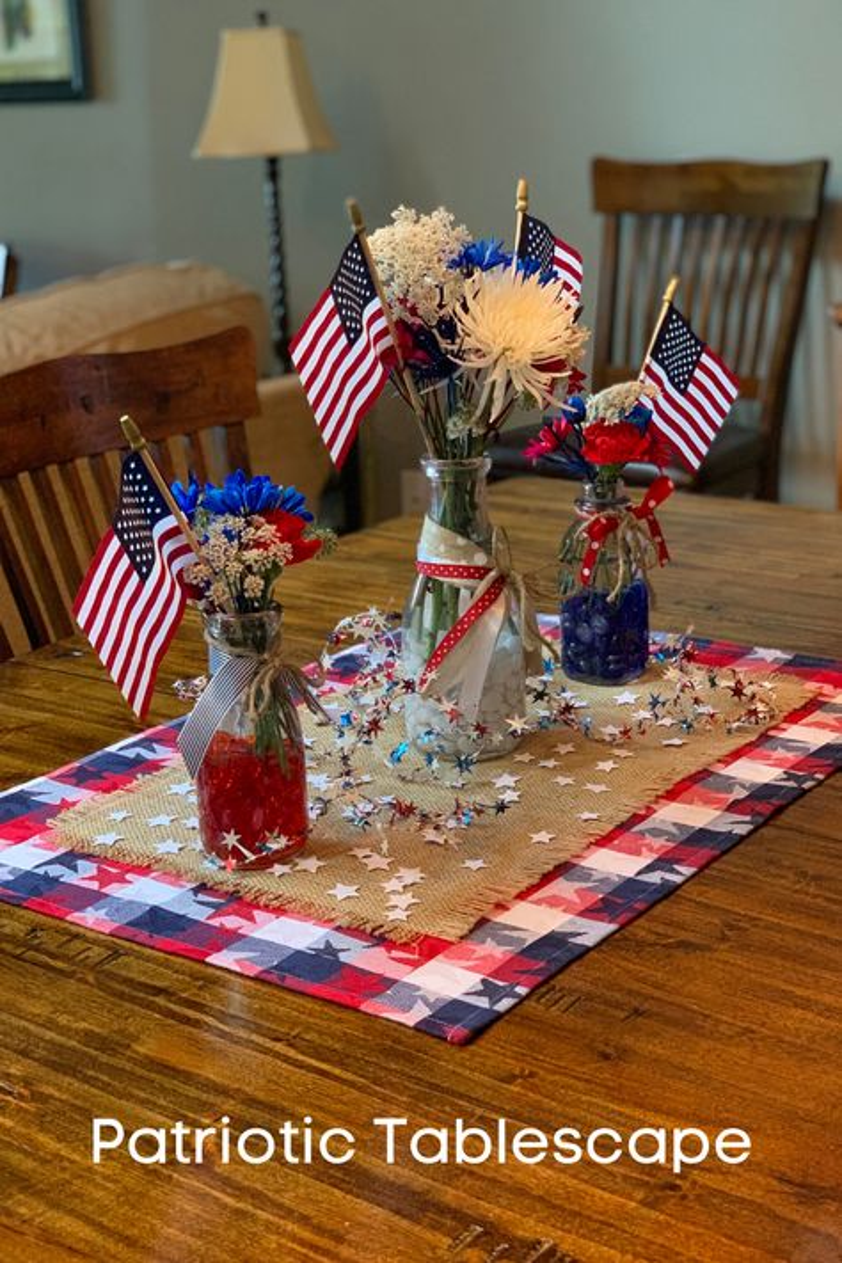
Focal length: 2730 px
Of point (834, 1016) and the floral centerpiece arrangement at (460, 409), the camera is farther from the floral centerpiece arrangement at (460, 409).
The distance between the lens and the glass mason jar at (448, 610) is 1.8 m.
The Euclidean distance from the red liquid filled jar at (253, 757) to the wooden flag stick at (388, 315) measures 0.3 m.
Point (613, 627) has a depth from the camera of 2.0 m.
The estimated distance from the glass mason jar at (448, 610) to the burlap table runner at (416, 855) is 0.2 m.
From the viewpoint of this photo, point (583, 1013) is 1.5 m away.
The estimated depth of the red liquid filled jar at (253, 757) from the camera is 1.7 m.
Measured from the camera, point (611, 601) sits behind the burlap table runner at (416, 855) by 0.3 m.
